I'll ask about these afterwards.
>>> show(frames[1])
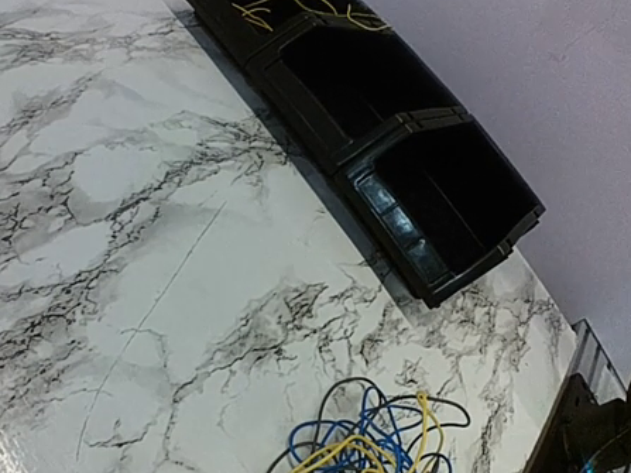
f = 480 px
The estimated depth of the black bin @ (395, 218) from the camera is 33.9 cm.
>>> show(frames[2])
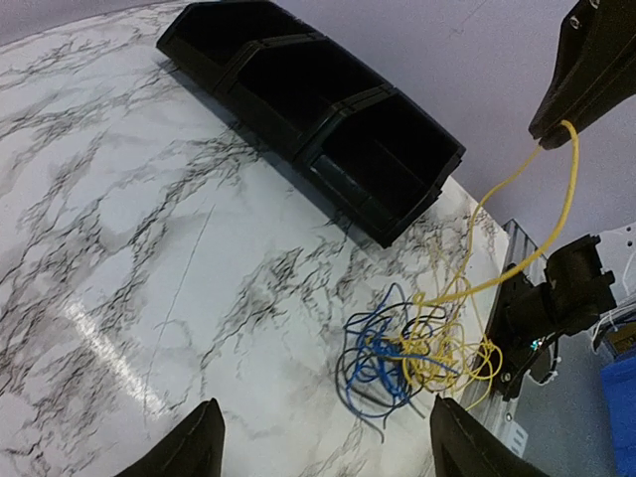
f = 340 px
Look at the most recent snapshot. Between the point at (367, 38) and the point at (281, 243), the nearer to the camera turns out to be the point at (281, 243).
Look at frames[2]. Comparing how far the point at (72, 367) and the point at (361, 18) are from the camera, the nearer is the point at (72, 367).
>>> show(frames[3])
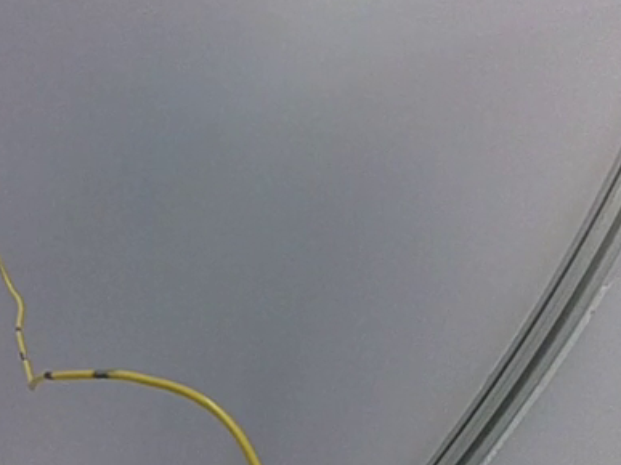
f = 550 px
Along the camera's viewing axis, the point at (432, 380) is 48.0 cm out.
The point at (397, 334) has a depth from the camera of 47.5 cm.
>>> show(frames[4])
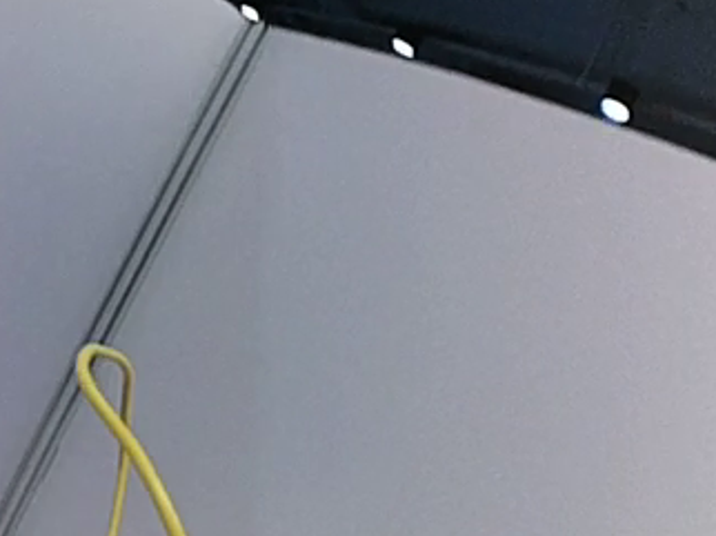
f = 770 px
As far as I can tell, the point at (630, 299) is 66.9 cm from the camera.
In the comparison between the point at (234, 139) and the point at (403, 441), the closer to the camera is the point at (403, 441).
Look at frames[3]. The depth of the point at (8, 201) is 47.2 cm.
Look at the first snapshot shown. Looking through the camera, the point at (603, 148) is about 48.0 cm away.
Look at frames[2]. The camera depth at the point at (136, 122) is 29.0 cm.
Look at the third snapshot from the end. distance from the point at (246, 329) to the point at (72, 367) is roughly 13.2 cm
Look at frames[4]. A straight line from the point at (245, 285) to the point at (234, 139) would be 22.1 cm long.
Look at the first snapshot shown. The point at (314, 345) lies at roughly 28.5 cm from the camera.
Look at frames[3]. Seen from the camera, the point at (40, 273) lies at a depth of 48.1 cm.
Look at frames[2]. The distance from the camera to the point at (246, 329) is 24.0 cm.
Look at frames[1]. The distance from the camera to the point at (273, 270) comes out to 30.1 cm.
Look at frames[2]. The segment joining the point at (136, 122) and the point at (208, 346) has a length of 23.4 cm.
